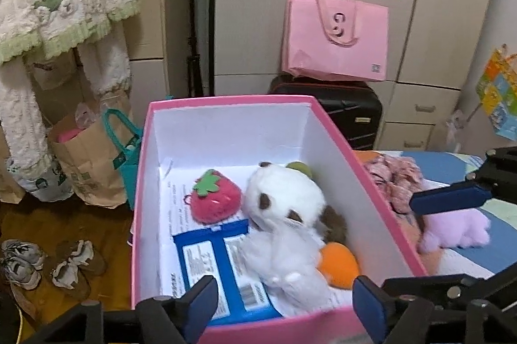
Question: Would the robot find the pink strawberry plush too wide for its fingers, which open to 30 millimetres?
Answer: Yes.

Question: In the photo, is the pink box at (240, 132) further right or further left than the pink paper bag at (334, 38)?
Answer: Left.

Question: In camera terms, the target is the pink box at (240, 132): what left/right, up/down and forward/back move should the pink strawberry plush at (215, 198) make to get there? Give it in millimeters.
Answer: 19 millimetres right, 85 millimetres up and 56 millimetres forward.

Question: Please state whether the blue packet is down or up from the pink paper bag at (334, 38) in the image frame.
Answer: Down.

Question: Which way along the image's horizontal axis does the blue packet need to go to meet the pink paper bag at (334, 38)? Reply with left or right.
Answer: Right.

